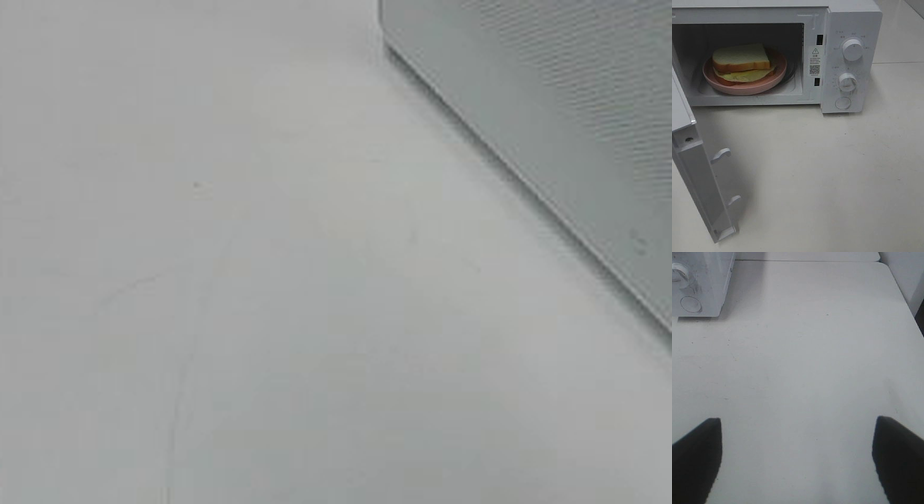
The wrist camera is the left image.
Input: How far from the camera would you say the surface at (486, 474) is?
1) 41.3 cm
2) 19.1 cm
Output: 1
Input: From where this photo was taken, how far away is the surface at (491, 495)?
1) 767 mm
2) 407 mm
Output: 2
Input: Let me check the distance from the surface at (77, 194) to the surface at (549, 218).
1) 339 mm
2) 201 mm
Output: 2
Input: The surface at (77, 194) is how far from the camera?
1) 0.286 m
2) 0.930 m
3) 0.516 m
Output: 3
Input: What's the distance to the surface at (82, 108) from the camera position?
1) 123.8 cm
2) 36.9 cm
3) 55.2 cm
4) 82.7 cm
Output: 3
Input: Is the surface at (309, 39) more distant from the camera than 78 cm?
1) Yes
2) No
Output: 2
